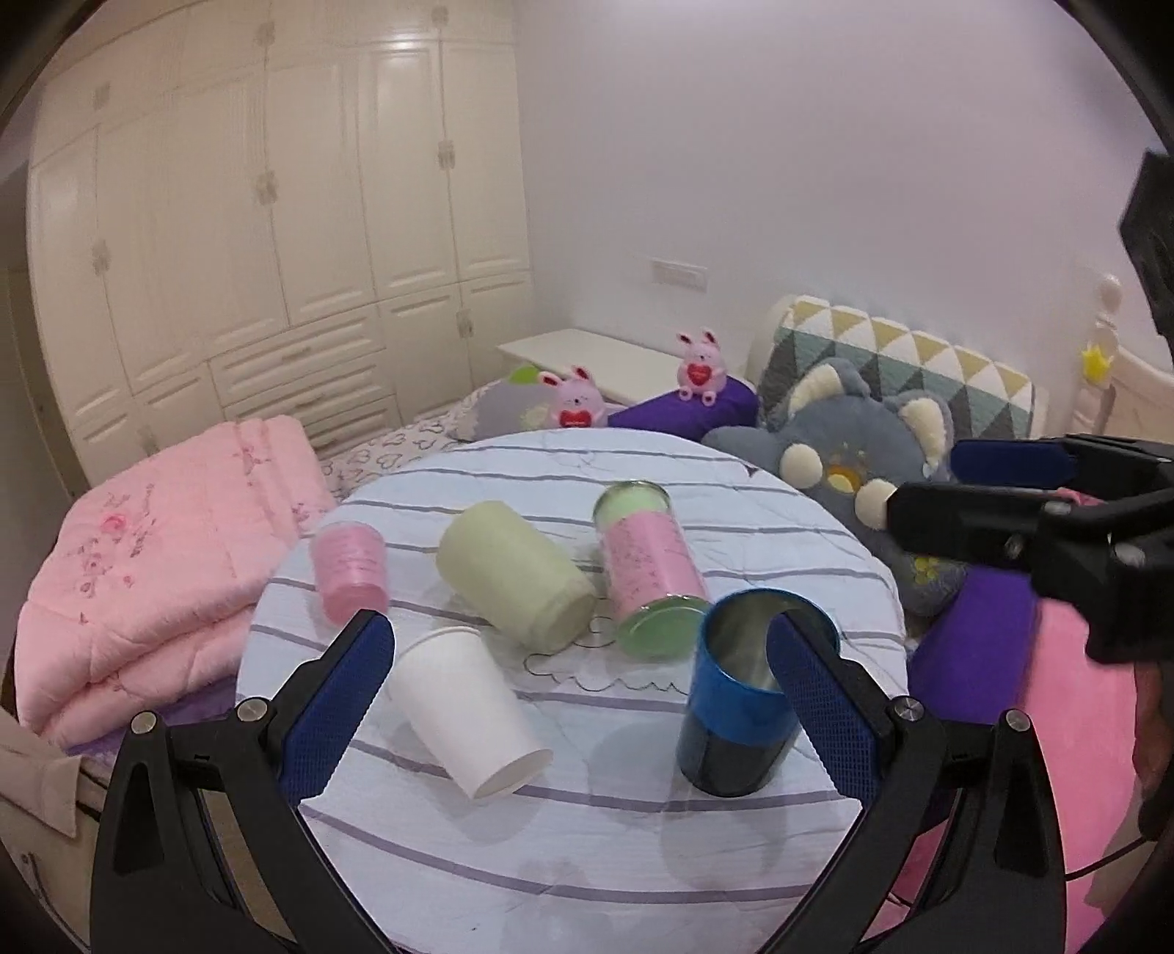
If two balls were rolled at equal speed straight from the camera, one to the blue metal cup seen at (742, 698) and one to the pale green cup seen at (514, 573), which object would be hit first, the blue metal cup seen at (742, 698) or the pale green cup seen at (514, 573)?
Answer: the blue metal cup
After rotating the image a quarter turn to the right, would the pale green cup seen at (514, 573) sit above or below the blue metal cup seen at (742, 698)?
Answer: above
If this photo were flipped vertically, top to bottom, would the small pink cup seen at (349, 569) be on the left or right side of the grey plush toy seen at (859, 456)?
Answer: left
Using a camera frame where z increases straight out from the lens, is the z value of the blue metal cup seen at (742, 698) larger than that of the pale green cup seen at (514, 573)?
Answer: no
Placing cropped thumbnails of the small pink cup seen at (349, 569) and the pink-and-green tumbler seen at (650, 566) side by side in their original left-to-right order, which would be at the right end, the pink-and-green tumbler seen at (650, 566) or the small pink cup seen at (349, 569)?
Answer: the pink-and-green tumbler
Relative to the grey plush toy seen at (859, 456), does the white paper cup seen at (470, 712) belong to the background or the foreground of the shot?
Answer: the foreground
